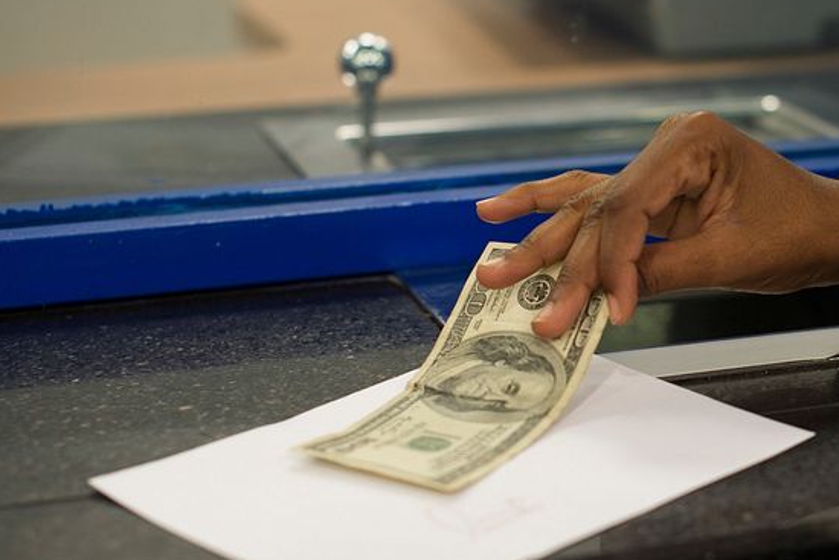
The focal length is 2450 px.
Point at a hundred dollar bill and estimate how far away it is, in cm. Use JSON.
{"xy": [475, 389], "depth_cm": 101.0}
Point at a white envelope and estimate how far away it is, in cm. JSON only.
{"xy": [430, 527], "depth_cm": 91.1}
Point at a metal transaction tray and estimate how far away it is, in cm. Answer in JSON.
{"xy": [528, 130], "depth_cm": 136.0}
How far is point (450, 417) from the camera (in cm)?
99.1
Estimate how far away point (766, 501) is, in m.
0.937
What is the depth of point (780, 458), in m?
0.976
